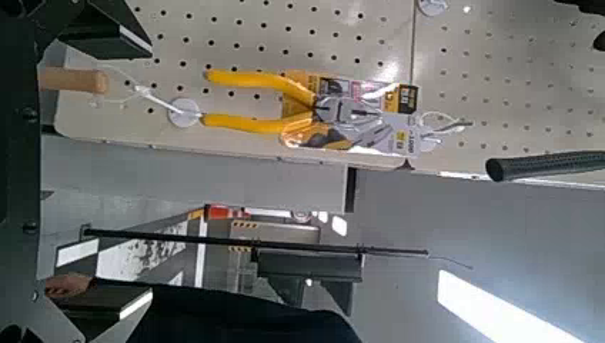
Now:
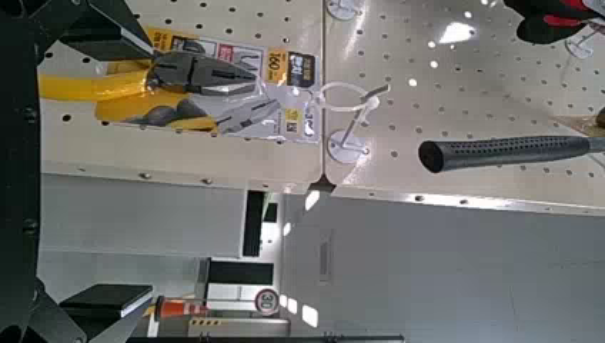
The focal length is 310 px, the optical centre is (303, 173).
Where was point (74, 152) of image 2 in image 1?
[237, 144]
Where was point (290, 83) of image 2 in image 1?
[399, 111]
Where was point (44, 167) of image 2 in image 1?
[217, 153]
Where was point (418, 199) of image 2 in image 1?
[474, 177]
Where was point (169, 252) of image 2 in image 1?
[296, 209]
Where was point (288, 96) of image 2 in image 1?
[398, 122]
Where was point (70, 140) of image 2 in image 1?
[233, 135]
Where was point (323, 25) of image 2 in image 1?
[413, 23]
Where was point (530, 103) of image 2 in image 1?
[591, 95]
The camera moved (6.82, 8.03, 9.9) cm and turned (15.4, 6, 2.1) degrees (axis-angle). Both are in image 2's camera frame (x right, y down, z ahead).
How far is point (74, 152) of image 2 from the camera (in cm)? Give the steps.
In image 1: (237, 144)
Lens distortion: small
Without the rotation = (237, 144) rotated by (-15.4, -6, -2.1) degrees = (201, 232)
Parallax in x = 201 − 74 = 127 px
Pixels from centre = 201 − 303 = -102 px
Depth = (focal length × move right − pixels from centre × move ahead) ÷ parallax = (310 × 6.82 − (-102) × 9.9) ÷ 127 = (2114.2 − (-1009.8)) ÷ 127 = 3124 ÷ 127 = 24.6 cm
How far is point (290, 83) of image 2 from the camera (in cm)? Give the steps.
In image 1: (399, 111)
Lens distortion: small
Without the rotation = (399, 111) rotated by (-15.4, -6, -2.1) degrees = (362, 193)
Parallax in y = 193 − 83 = 110 px
Pixels from centre = 193 − 173 = 20 px
Depth = (focal length × move down − pixels from centre × move ahead) ÷ parallax = (310 × 8.03 − 20 × 9.9) ÷ 110 = (2489.3 − 198) ÷ 110 = 2291.3 ÷ 110 = 20.8 cm
